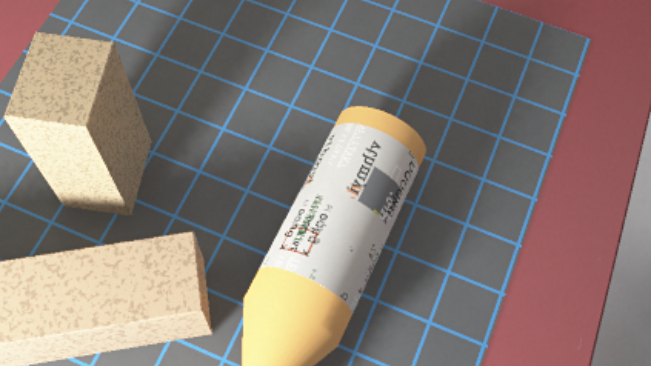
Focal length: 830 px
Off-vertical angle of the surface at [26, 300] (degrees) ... 90°
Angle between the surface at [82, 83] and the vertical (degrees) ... 90°
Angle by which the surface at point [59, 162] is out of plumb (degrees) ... 0°
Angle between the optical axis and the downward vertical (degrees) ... 25°
